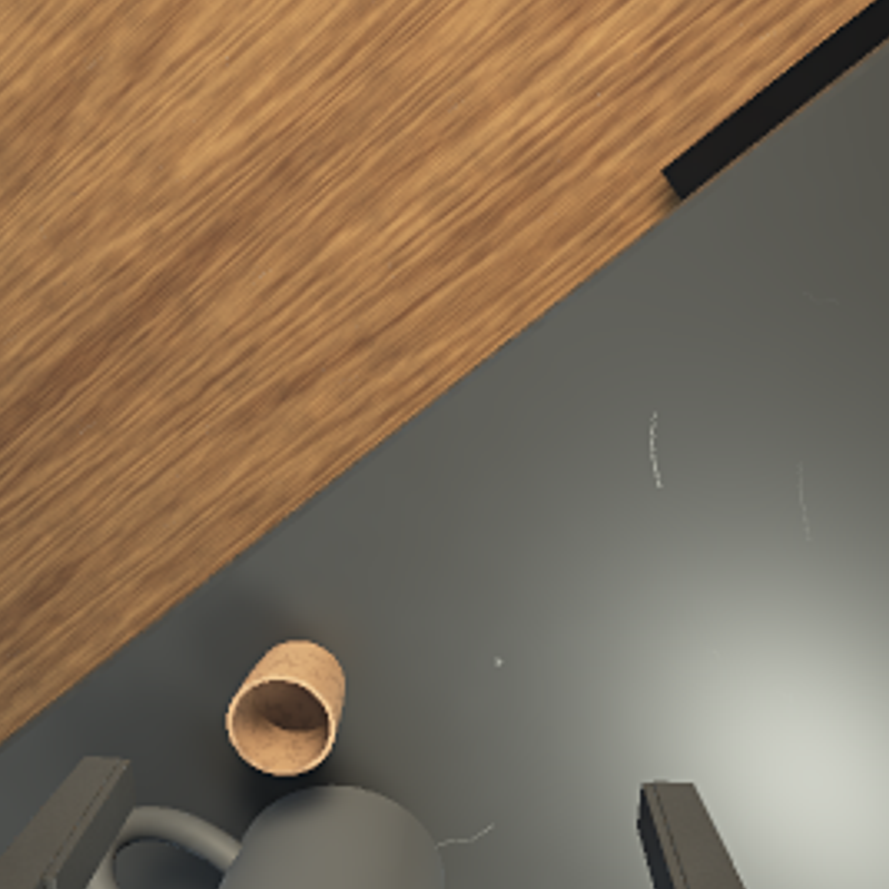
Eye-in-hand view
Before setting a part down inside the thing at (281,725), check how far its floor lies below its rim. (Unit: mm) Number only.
21
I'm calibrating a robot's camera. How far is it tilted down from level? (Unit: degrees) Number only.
82
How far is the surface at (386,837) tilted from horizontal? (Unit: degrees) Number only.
88
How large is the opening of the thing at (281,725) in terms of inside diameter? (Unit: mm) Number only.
29
